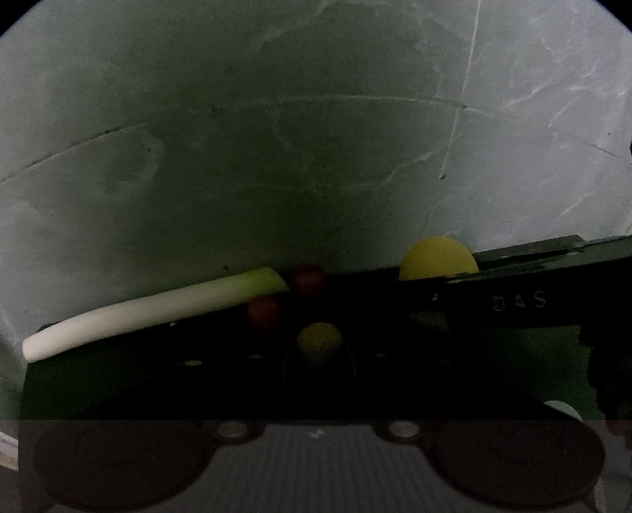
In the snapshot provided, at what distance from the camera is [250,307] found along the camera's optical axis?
190mm

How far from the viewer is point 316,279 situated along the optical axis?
0.682 ft

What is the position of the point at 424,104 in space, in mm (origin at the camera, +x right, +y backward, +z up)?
(57, -144, 96)

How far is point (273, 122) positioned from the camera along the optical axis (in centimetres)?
13.5

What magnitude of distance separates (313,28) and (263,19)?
0.93 inches

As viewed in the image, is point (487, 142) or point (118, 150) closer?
point (118, 150)

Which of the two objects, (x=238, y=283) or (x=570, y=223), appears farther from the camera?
(x=570, y=223)

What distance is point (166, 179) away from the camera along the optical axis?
0.452ft

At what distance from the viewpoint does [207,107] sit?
0.118m

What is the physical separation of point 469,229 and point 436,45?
0.530ft

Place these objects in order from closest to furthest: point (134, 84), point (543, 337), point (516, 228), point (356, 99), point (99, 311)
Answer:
point (134, 84) < point (356, 99) < point (99, 311) < point (543, 337) < point (516, 228)

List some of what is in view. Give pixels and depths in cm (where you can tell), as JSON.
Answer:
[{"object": "small yellow fruit", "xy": [319, 339]}, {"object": "white-green leek", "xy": [154, 308], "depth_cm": 18.0}]

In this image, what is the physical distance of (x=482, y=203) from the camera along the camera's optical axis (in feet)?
0.714

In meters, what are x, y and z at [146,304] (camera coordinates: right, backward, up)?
(-0.126, -0.180, -0.025)

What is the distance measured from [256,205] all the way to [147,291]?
0.107m

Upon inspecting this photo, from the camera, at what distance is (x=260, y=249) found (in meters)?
0.194

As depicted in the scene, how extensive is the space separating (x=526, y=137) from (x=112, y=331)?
0.347 m

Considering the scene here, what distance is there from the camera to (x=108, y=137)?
0.354ft
